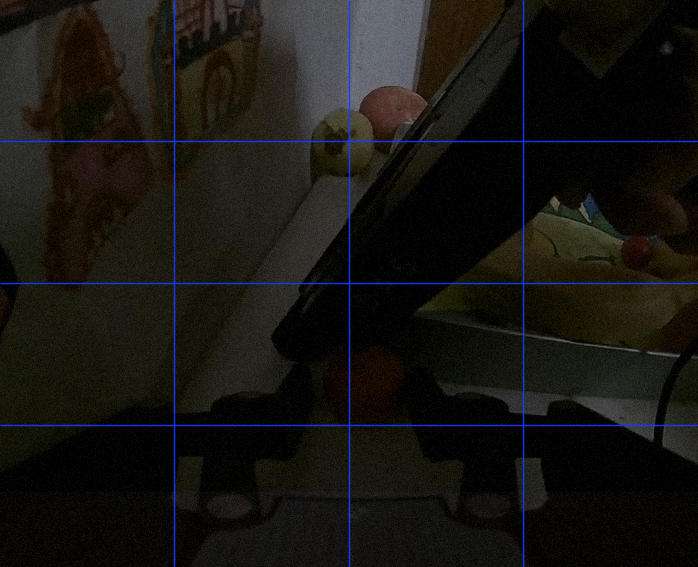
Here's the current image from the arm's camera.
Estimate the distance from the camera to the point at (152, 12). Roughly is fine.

9 cm

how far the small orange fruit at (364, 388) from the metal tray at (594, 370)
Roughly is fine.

10 cm

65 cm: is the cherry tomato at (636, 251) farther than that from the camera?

no

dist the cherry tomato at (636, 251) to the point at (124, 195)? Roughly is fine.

31 cm

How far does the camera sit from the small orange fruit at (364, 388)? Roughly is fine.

15 cm

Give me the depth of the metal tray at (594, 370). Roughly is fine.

16 cm

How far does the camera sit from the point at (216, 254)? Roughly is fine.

17 cm

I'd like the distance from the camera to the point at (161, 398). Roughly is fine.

14 cm

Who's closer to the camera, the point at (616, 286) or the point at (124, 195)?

the point at (124, 195)

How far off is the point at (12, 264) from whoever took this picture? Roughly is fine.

6 cm

